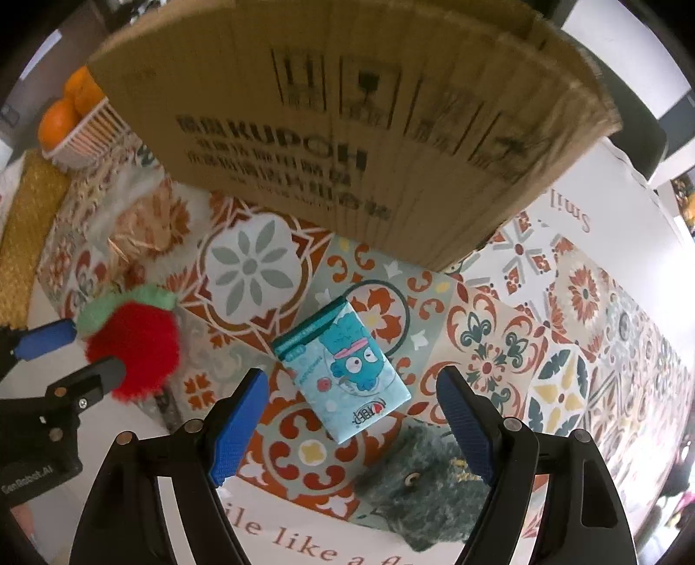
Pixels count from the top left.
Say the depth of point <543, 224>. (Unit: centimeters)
18.9
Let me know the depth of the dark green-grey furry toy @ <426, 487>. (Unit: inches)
5.2
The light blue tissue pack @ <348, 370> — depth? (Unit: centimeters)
14.1
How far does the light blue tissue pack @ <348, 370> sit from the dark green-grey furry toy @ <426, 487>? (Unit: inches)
3.6
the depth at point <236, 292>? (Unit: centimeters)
17.5
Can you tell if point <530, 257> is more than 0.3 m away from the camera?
no
